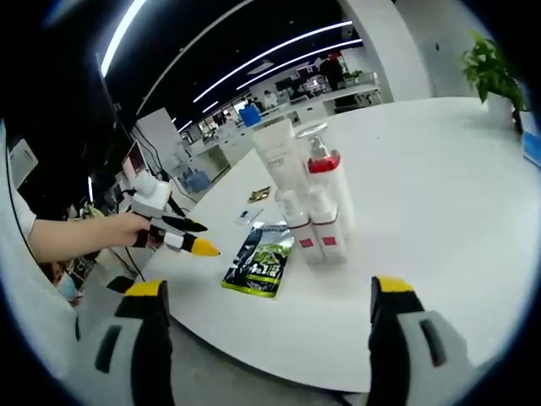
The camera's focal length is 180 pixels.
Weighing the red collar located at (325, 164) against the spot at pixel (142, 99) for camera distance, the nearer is the red collar located at (325, 164).
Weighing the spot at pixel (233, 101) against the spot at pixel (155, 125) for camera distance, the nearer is the spot at pixel (155, 125).
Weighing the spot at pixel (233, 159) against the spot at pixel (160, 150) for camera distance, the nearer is the spot at pixel (233, 159).
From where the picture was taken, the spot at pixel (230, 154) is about 9.8 feet away.
